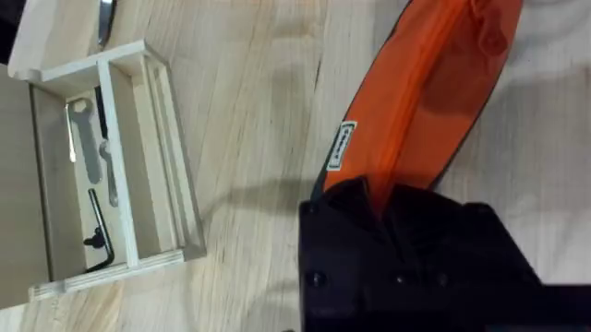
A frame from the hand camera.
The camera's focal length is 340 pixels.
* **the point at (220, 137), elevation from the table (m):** 0.00
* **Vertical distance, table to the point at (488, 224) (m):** 0.15
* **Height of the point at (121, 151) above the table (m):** 0.04
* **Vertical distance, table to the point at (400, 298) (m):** 0.19
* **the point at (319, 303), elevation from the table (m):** 0.19
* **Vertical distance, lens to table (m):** 0.28
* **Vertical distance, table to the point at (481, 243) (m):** 0.16
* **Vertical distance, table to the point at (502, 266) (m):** 0.17
